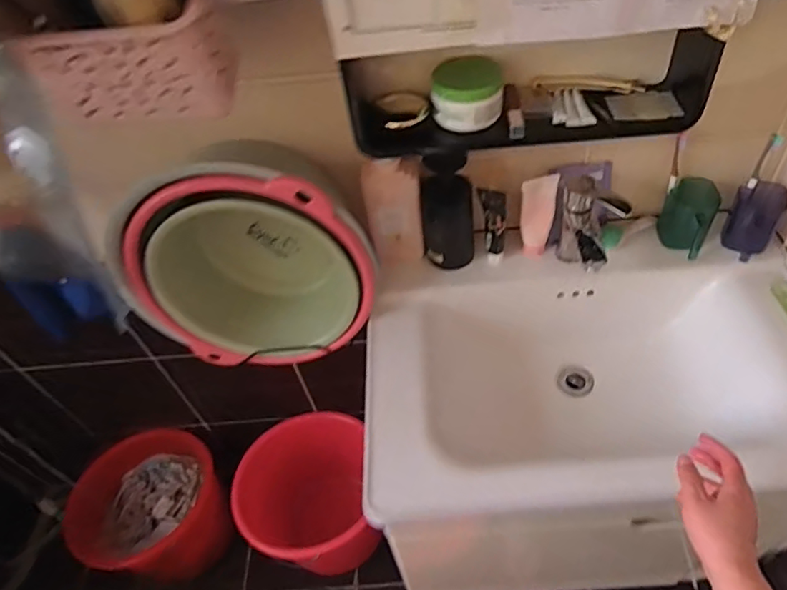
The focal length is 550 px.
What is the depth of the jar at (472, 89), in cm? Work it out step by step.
Endpoints: (467, 55), (467, 133)
Physical span ~ 10.4 cm
Span in pixels = 133 - 55 = 78 px
Depth = focal length * physical span / span in pixels = 550 * 10.4 / 78 = 73.3 cm
